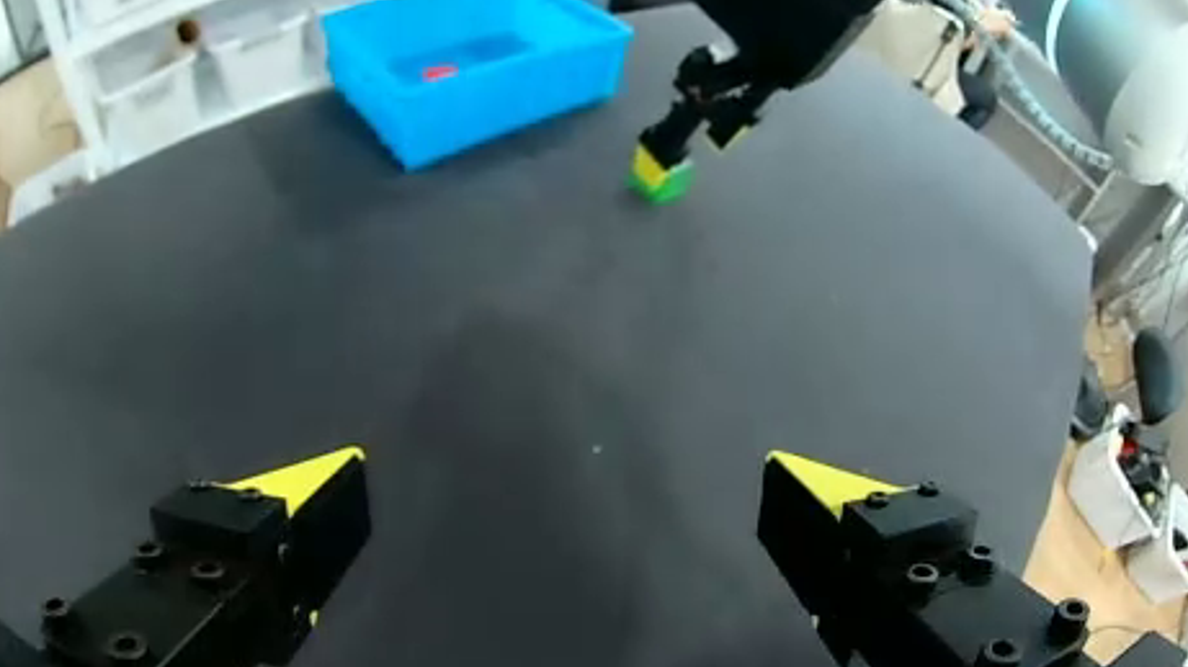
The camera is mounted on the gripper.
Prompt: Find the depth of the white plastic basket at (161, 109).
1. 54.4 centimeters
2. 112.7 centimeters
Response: 2.

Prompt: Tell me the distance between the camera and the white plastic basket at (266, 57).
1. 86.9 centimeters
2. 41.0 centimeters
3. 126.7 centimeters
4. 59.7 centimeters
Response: 3.

